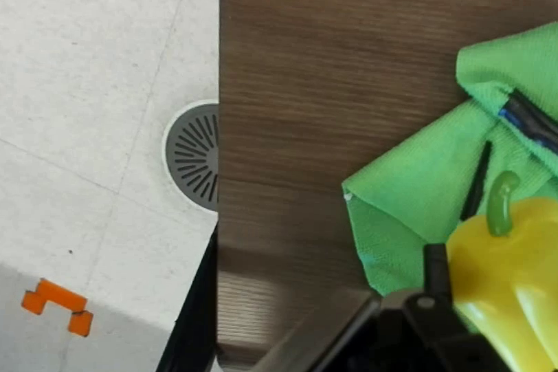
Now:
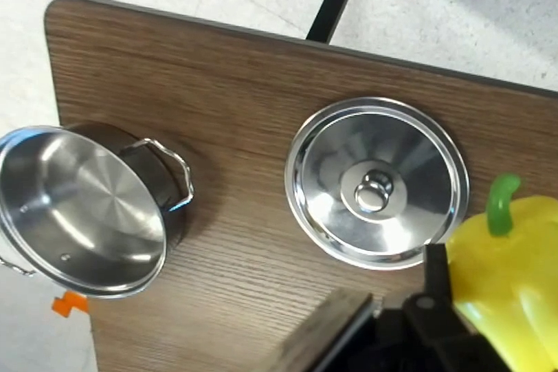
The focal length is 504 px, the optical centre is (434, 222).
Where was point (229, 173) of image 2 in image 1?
out of view
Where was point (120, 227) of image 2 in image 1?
out of view
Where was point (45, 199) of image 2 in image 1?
out of view
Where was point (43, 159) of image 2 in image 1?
out of view
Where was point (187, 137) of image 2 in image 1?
out of view
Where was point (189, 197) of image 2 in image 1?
out of view
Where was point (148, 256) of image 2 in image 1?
out of view
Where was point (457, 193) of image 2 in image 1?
out of view
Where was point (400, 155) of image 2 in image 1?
out of view
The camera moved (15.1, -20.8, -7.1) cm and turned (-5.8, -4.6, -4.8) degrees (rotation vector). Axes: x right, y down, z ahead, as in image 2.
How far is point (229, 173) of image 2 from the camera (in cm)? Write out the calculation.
In image 1: out of view, so can't triangulate
Estimated depth ≈ 27.7 cm
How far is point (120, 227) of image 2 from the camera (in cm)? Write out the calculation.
In image 1: out of view, so can't triangulate
Estimated depth ≈ 29.0 cm
